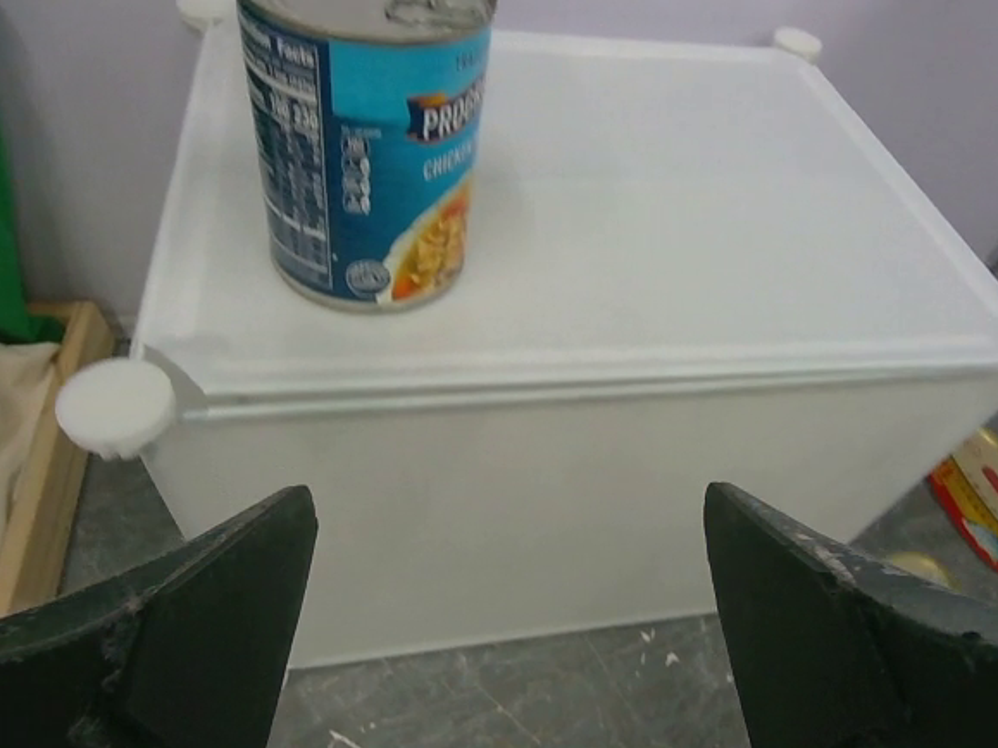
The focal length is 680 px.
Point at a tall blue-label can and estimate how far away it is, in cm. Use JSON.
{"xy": [366, 87], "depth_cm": 20.9}
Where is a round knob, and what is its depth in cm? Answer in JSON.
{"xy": [118, 404], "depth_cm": 22.4}
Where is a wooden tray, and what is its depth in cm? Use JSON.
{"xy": [33, 543], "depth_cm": 46.0}
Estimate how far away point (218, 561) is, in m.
0.101
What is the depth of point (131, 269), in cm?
58.6
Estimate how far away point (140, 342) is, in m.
0.243
